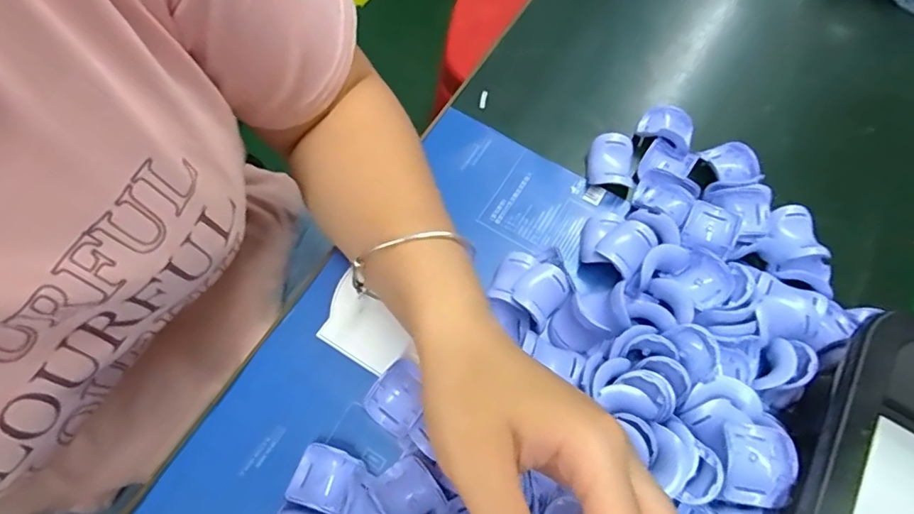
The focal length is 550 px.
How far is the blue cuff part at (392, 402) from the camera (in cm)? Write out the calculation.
Edges: (417, 365), (373, 420)
Physical size: about 4.0 cm
Size in the image = sqrt((417 - 373)^2 + (420 - 365)^2) = 70 px
Depth = focal length * physical size / size in the image = 550 * 4.0 / 70 = 31.4 cm
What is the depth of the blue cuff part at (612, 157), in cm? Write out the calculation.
Edges: (609, 132), (609, 184)
Physical size: about 3.5 cm
Size in the image = 184 - 132 = 52 px
Depth = focal length * physical size / size in the image = 550 * 3.5 / 52 = 37.0 cm
